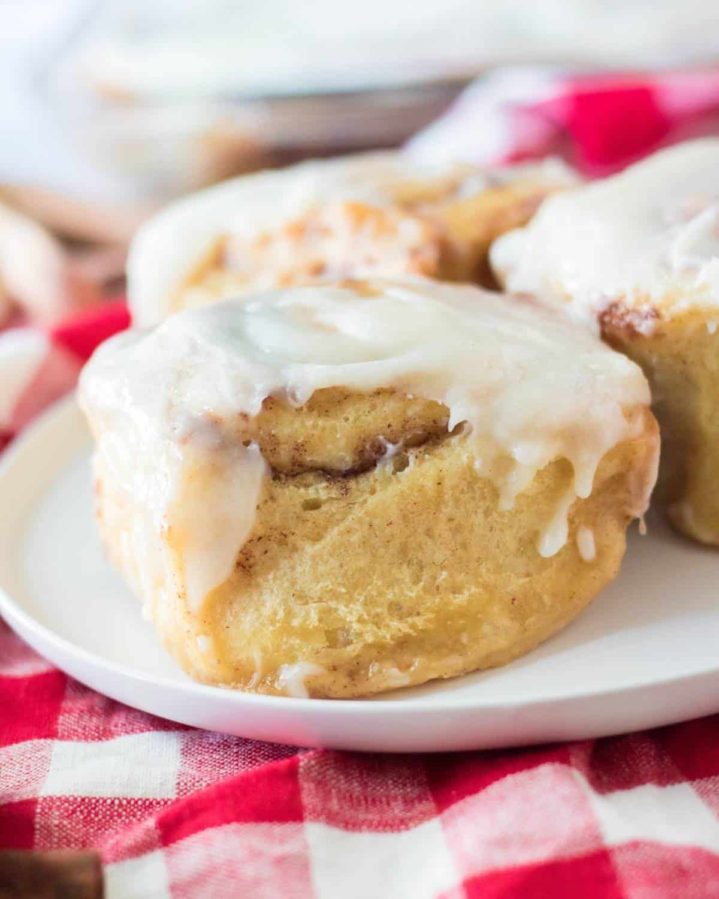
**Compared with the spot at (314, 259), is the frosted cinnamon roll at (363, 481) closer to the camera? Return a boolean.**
True

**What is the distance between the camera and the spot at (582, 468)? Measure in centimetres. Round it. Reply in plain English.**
From where the picture was taken, the spot at (582, 468) is about 24 cm away.

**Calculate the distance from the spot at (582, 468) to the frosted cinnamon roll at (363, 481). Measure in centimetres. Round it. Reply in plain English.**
Between the spot at (582, 468) and the frosted cinnamon roll at (363, 481), the distance is 3 cm.

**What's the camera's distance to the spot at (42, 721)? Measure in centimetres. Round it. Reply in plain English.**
In camera coordinates, the spot at (42, 721) has a depth of 25 cm.

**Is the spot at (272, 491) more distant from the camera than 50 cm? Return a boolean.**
False

